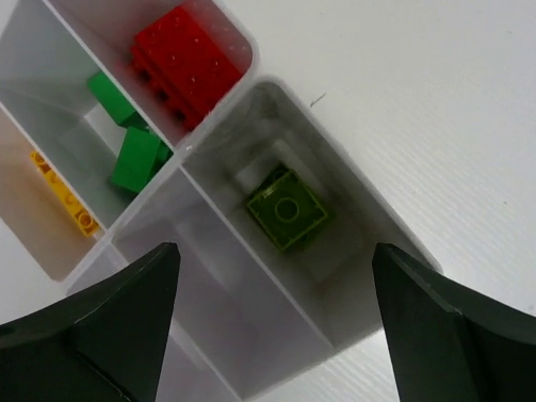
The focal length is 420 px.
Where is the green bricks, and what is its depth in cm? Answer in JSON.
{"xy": [132, 148], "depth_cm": 22.1}
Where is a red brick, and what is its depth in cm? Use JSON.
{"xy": [185, 58], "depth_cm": 22.7}
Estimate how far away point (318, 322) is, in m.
0.169
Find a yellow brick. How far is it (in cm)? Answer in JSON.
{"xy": [64, 202], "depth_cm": 25.7}
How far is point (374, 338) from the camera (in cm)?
27.0
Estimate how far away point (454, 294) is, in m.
0.094
